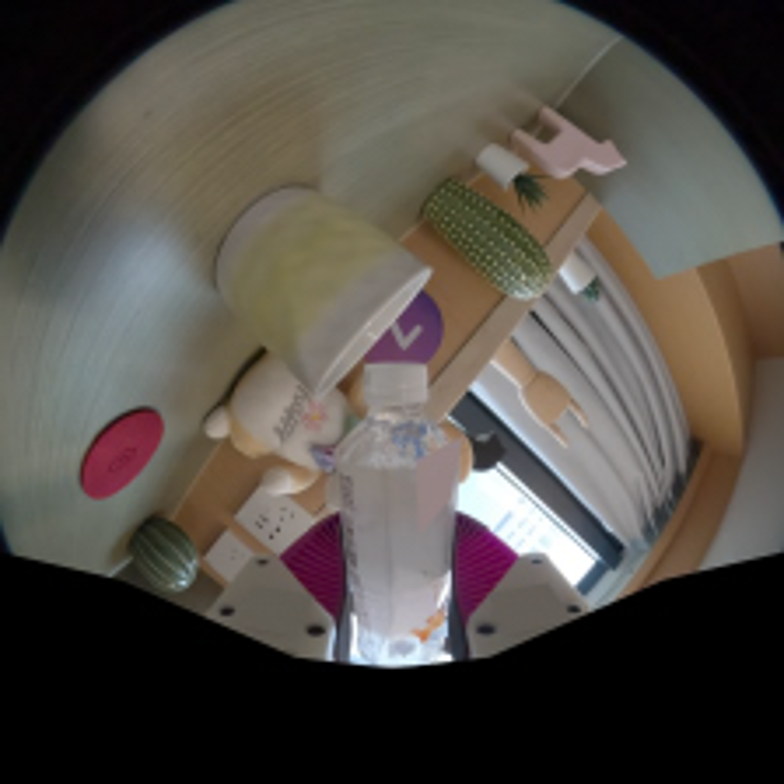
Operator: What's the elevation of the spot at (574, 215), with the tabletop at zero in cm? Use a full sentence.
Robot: The spot at (574, 215) is 16.7 centimetres above the tabletop.
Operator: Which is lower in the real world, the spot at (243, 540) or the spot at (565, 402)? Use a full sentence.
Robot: The one that's lower is the spot at (243, 540).
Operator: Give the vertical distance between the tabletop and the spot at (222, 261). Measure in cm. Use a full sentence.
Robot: Measured up from the tabletop, the spot at (222, 261) is at 0.0 centimetres.
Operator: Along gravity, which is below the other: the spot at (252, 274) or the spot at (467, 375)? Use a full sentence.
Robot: Of the spot at (252, 274) and the spot at (467, 375), the spot at (252, 274) is lower.
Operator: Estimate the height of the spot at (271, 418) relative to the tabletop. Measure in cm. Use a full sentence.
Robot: Relative to the tabletop, the height of the spot at (271, 418) is 5.3 centimetres.
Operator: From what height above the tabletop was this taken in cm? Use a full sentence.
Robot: The lens's height over the tabletop is 9.8 centimetres.
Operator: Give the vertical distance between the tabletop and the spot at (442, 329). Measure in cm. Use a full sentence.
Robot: Measured up from the tabletop, the spot at (442, 329) is at 12.5 centimetres.
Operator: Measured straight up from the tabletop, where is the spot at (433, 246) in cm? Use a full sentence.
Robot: The spot at (433, 246) is 3.9 centimetres above the tabletop.
